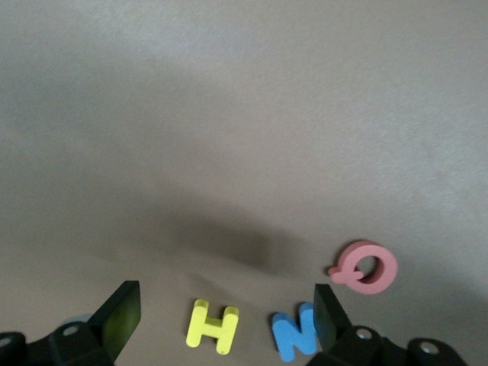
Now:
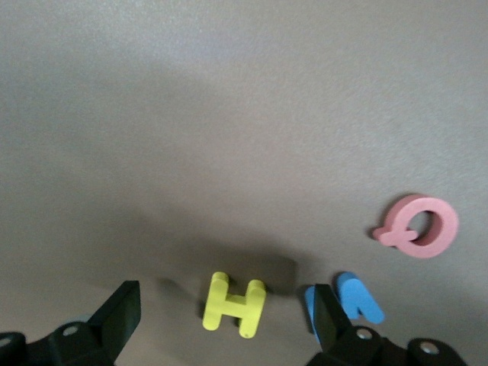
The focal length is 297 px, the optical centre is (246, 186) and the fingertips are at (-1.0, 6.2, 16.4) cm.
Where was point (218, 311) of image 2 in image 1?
[199, 331]
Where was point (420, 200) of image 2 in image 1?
[365, 247]
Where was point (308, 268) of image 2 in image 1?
[275, 297]
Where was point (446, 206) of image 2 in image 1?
[387, 253]
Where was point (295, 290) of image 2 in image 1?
[264, 316]
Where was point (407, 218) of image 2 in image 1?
[356, 261]
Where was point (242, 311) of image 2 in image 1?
[218, 332]
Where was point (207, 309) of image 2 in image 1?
[190, 329]
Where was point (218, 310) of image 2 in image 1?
[199, 331]
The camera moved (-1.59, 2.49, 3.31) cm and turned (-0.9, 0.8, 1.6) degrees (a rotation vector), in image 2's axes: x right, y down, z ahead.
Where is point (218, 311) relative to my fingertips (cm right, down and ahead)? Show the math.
Same point in image 1: (199, 331)
Lens distortion: small
Corrected for the turn = (199, 331) rotated by (0.9, -0.8, -1.6) degrees = (199, 327)
Disparity in x = 199 - 218 = -19 px
Pixels from centre = 199 - 246 = -47 px
Depth = (focal length × move right - pixels from centre × move ahead) / disparity = (297 × (-1.59) - (-47) × 3.31) / (-19) = (-472.23 - (-155.57)) / (-19) = -316.66 / (-19) = 16.7 cm
Right of the camera = (x - centre x) × depth / focal length = (218 - 246) × 16.7 / 297 = -1.6 cm
Down from the camera = (y - centre y) × depth / focal length = (311 - 186) × 16.7 / 297 = 7.0 cm
Offset = (right, down, depth) - fingertips = (-1.6, 7.0, 16.7) - (-1.0, 6.2, 16.4) = (-0.6, 0.8, 0.3) cm
Is that point where the fingertips would close? yes
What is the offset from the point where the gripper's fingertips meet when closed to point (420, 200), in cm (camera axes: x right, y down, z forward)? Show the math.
Same point in image 1: (365, 247)
Lens distortion: small
Corrected for the turn = (365, 247) rotated by (0.9, -0.8, -1.6) degrees = (361, 239)
Disparity in x = 361 - 420 = -59 px
Pixels from centre = 361 - 246 = 115 px
Depth = (focal length × move right - pixels from centre × move ahead) / disparity = (297 × (-1.59) - 115 × 3.31) / (-59) = (-472.23 - 380.65) / (-59) = -852.88 / (-59) = 14.5 cm
Right of the camera = (x - centre x) × depth / focal length = (420 - 246) × 14.5 / 297 = 8.5 cm
Down from the camera = (y - centre y) × depth / focal length = (200 - 186) × 14.5 / 297 = 0.7 cm
Offset = (right, down, depth) - fingertips = (8.5, 0.7, 14.5) - (-1.0, 6.2, 16.4) = (9.5, -5.5, -1.9) cm
Is that point where the fingertips would close? no
